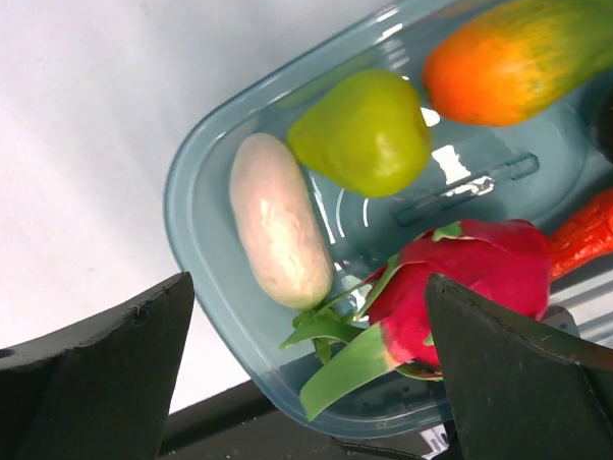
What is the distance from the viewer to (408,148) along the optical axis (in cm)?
21.8

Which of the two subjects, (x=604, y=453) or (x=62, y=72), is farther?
(x=62, y=72)

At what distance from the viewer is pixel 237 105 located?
0.204 meters

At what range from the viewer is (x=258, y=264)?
267 millimetres

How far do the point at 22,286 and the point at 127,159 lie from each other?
0.519 ft

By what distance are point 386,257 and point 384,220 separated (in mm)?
31

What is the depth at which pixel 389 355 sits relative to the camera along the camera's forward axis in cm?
24.3

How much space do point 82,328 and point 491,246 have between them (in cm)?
21.5

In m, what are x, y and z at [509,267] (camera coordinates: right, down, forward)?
(0.118, 0.022, 0.228)

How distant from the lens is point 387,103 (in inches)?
8.46

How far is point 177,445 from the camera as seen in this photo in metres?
0.411

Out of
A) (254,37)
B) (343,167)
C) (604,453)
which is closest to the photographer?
(604,453)

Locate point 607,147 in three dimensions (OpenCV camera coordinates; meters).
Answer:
(0.186, -0.051, 0.240)

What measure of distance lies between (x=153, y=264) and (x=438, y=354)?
264 millimetres

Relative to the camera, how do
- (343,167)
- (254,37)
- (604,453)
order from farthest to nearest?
(254,37) → (343,167) → (604,453)

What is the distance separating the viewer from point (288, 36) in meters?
0.273

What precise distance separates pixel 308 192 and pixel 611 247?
8.32 inches

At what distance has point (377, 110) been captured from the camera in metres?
0.215

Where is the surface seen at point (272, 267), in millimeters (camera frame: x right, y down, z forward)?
(-23, 25, 265)

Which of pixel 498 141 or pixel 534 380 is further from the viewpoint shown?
pixel 498 141

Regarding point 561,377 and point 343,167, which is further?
point 343,167

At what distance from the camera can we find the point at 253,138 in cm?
25.2

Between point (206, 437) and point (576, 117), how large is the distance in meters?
0.435
